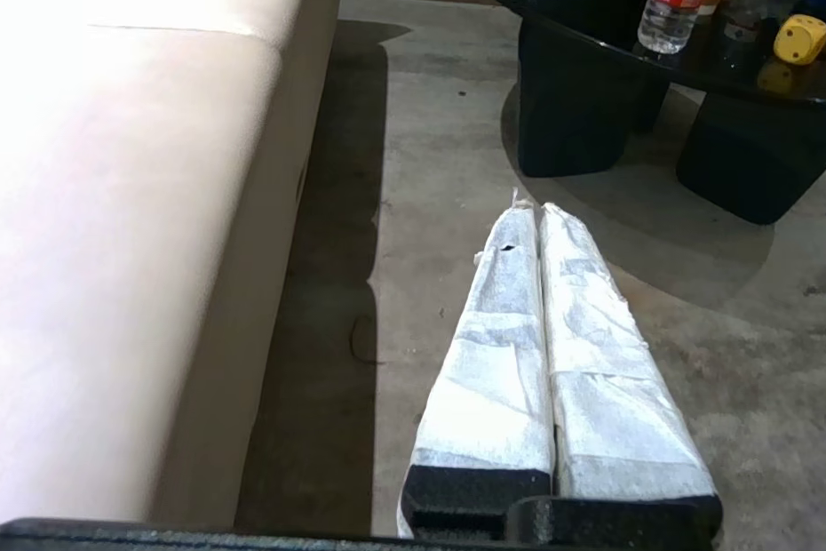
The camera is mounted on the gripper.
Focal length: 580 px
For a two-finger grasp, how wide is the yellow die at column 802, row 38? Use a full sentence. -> A gripper closing on the yellow die at column 802, row 38 needs an opening of about 59 millimeters.
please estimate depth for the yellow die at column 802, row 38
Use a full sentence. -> From the lens, the yellow die at column 802, row 38 is about 747 millimeters away.
